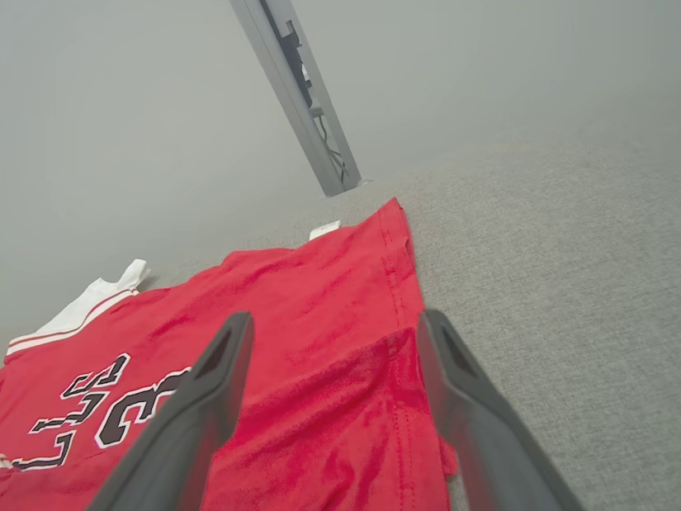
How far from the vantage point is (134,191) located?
2.313 feet

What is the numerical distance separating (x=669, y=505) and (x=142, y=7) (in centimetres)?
71.5

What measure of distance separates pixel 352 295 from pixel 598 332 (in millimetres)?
128

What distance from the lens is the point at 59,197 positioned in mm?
708

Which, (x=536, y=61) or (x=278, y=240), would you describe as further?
(x=536, y=61)

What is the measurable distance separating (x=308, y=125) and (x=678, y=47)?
527 mm

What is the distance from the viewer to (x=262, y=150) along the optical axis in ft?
2.201

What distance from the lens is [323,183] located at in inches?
27.74

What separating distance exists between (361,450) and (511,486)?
0.365 feet

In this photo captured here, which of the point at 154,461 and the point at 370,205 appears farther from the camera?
the point at 370,205

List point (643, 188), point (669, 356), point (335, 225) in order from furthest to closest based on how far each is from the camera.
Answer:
1. point (335, 225)
2. point (643, 188)
3. point (669, 356)

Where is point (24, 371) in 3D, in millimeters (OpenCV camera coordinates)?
(-280, 102, 341)

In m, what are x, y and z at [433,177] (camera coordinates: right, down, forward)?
(0.080, -0.067, 0.358)

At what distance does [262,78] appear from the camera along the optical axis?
615mm

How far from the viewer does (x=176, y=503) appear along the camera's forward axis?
0.188ft

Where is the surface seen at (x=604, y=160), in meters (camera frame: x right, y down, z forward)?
(0.174, -0.062, 0.274)

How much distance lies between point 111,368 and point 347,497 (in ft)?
0.722

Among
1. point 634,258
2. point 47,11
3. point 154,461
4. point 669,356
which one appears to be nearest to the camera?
point 154,461

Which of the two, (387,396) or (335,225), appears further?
(335,225)

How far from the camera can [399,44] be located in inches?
23.23

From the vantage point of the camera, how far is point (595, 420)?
0.149 m

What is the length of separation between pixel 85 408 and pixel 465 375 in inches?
11.11

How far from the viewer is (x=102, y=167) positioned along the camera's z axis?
682 mm
